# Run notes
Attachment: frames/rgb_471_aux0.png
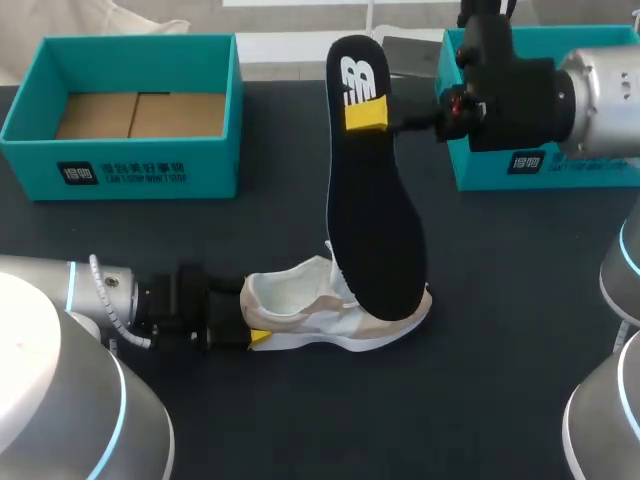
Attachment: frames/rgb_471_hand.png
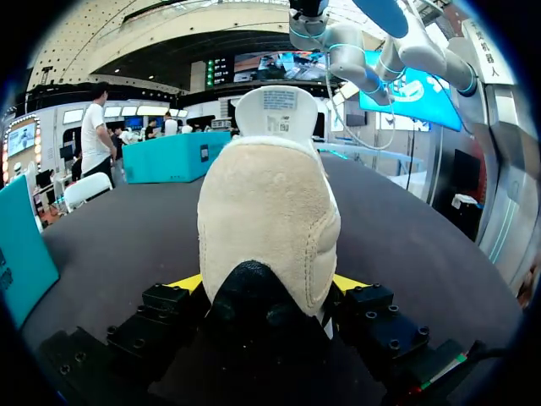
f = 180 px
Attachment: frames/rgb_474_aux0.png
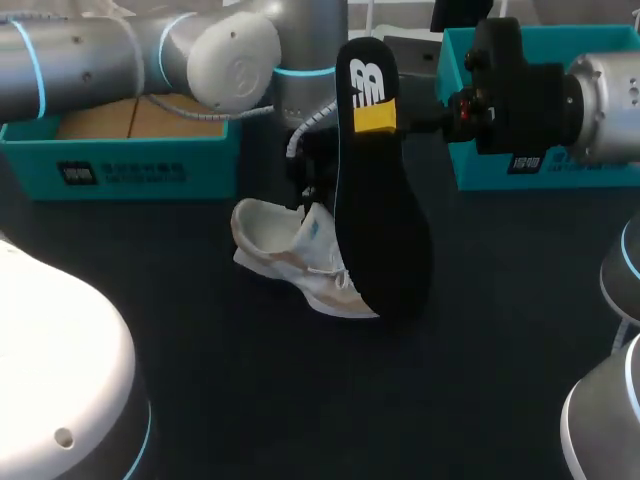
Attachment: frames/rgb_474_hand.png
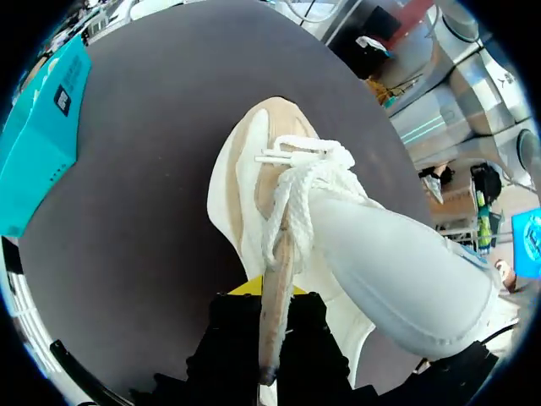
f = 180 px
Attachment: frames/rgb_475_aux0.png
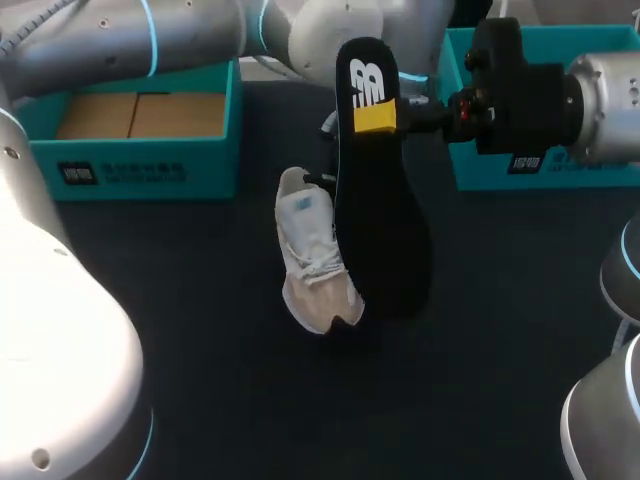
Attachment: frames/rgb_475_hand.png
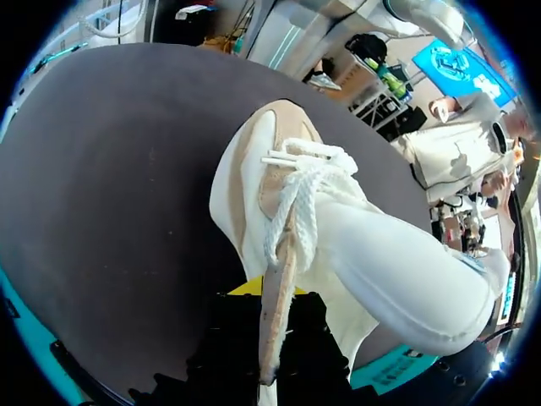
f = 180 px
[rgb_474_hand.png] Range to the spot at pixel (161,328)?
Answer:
about 0.5 feet
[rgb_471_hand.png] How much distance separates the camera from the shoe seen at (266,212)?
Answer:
about 0.2 feet
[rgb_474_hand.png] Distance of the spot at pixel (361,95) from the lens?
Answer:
about 1.1 feet
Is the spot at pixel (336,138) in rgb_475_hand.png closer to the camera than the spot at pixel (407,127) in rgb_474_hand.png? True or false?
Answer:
true
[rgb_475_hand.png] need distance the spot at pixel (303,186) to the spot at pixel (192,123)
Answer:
about 0.7 feet
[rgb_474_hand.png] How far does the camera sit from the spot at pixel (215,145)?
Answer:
about 0.7 feet
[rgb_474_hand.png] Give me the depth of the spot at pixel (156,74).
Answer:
about 0.7 feet
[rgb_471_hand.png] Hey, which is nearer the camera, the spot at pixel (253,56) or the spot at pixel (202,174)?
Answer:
the spot at pixel (202,174)
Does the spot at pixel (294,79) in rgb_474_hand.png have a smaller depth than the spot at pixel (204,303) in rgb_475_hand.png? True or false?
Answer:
false
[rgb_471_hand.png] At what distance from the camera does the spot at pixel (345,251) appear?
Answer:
about 0.6 feet
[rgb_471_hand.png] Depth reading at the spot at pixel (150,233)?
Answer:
about 0.7 feet
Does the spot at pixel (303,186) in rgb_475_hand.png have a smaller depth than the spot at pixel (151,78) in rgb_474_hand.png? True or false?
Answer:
true
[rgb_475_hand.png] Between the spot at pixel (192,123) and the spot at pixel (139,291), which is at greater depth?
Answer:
the spot at pixel (192,123)
